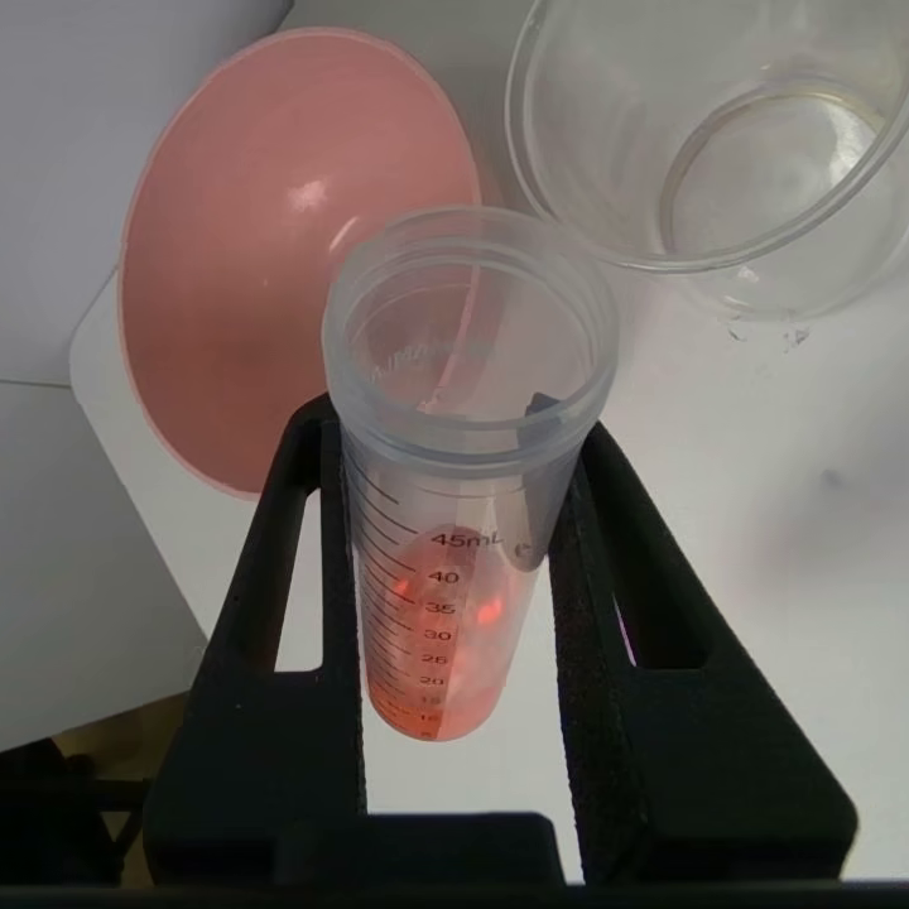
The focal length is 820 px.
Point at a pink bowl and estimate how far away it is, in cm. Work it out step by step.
Location: (314, 143)
Opposite edges: (141, 402), (406, 55)
Span in the image = √((406 - 141)² + (402 - 55)²) = 437 px
True span ≈ 14.7 cm
Depth = focal length × true span / span in the image = 820 × 14.7 / 437 = 27.6 cm
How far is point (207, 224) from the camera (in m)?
0.312
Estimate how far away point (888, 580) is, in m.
0.231
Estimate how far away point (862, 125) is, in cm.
23.2
